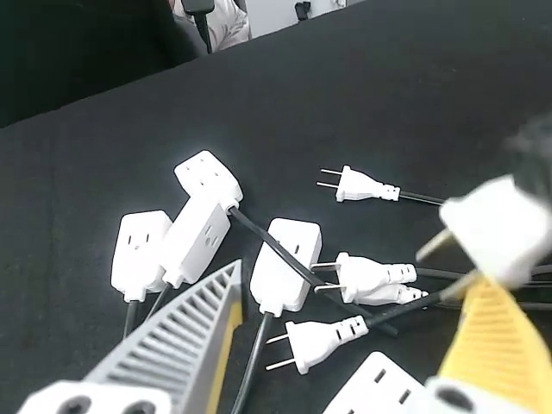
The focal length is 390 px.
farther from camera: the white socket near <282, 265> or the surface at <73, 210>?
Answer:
the surface at <73, 210>
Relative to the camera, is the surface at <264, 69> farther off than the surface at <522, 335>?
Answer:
yes
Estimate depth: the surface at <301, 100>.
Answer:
0.344 meters
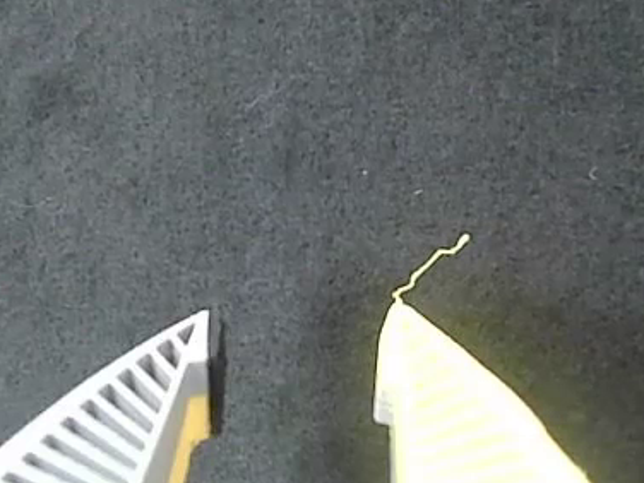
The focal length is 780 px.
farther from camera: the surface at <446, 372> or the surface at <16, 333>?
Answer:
the surface at <16, 333>
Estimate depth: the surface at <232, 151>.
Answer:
0.157 meters
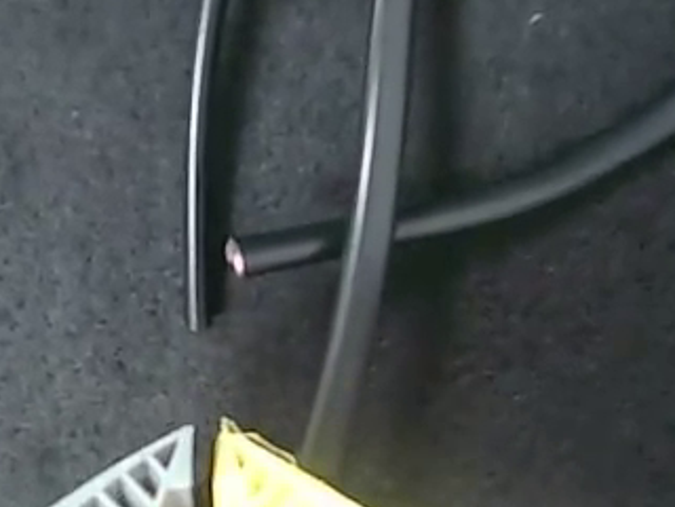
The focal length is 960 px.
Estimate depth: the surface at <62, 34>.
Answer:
0.121 meters
